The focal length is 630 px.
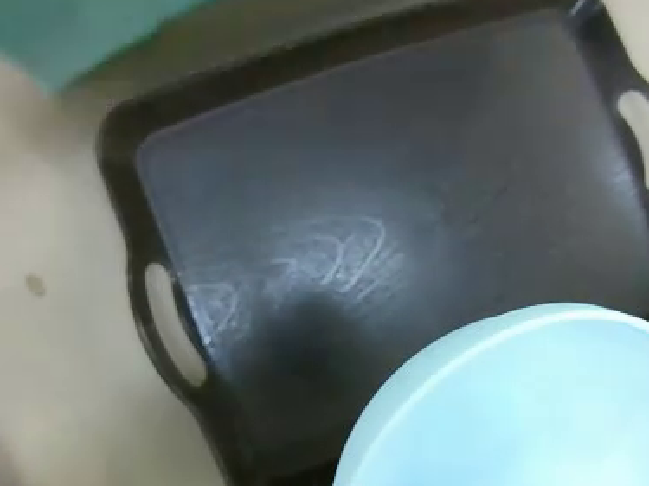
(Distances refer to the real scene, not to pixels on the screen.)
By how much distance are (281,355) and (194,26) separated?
0.781 feet

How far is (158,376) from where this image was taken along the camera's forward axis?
400 mm

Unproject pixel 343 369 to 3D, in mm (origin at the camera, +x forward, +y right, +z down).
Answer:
(428, 14, 87)

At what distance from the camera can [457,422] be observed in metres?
0.14

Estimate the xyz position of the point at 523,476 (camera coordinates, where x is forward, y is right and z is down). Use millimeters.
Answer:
(152, 53, 60)

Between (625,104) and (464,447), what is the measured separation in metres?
0.39

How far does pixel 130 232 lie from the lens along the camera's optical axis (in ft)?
1.32

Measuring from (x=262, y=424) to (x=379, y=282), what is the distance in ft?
0.42

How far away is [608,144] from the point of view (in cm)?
44.4

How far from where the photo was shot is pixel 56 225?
39.1 cm

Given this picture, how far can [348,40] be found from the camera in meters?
0.44

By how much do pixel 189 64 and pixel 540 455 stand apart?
35.4cm

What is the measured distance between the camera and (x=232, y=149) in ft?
1.39

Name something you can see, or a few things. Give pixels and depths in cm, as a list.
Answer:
- tray (402, 206): 44.2 cm

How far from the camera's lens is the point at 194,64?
16.45 inches
